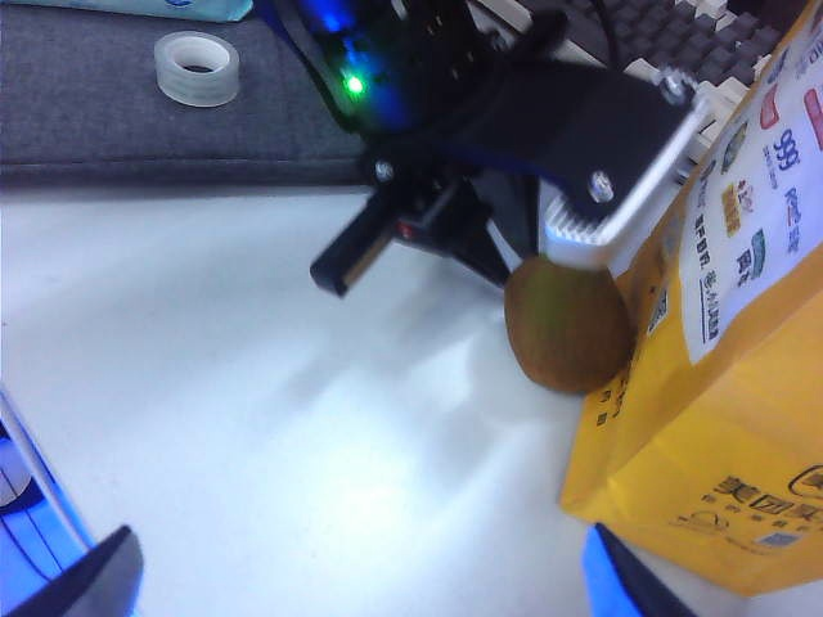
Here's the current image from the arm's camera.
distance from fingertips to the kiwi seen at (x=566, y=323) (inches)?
Measured at the fingertips, my distance to the kiwi seen at (x=566, y=323) is 7.3 in.

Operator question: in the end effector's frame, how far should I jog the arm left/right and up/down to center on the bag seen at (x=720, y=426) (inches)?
To center the bag seen at (x=720, y=426) on the tool axis, the gripper moves 4.0 in right and 1.8 in down.

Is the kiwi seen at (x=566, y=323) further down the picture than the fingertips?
No.

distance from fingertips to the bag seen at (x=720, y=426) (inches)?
Measured at the fingertips, my distance to the bag seen at (x=720, y=426) is 5.3 in.

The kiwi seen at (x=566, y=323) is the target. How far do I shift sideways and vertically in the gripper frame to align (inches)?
Aligning the claw with the kiwi seen at (x=566, y=323) in the gripper frame takes 2.8 in right and 2.5 in down.

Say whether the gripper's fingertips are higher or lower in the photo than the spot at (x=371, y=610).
The gripper's fingertips are higher in the photo.

